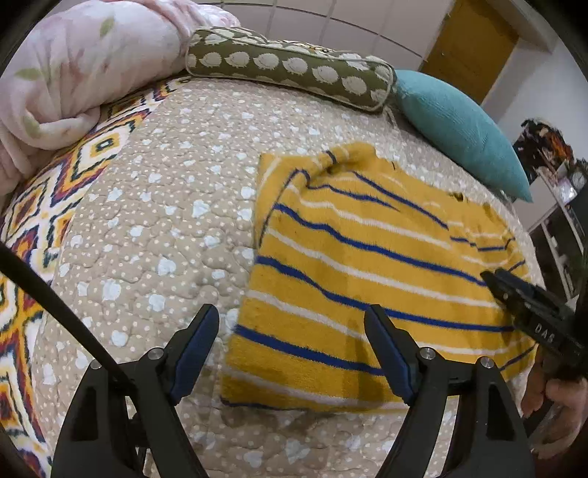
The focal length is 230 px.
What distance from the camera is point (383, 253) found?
155mm

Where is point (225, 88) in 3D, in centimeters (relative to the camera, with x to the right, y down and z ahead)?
(-11.9, -28.0, 31.6)

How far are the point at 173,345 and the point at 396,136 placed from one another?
429mm

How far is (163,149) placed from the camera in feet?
0.683

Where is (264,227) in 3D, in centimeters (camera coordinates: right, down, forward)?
(-1.9, -1.3, 15.1)

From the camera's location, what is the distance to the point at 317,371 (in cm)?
10.3

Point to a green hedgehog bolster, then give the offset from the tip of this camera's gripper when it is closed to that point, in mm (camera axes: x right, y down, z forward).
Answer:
(290, 70), offset (-4, -341, 175)

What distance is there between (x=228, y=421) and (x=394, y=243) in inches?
6.62

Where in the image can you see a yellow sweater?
(360, 264)

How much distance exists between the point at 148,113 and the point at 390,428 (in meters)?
0.474

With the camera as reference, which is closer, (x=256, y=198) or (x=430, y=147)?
(x=256, y=198)

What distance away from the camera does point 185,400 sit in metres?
0.103

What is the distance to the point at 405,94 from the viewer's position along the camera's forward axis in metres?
0.299

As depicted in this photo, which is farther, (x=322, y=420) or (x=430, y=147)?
(x=430, y=147)

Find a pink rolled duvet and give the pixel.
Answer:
(73, 62)

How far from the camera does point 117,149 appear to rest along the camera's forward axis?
0.649 feet

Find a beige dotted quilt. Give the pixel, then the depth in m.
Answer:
(158, 228), 0.157 m

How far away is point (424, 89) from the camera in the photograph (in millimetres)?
275

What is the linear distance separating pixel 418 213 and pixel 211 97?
34.3cm

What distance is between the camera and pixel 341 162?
0.203m
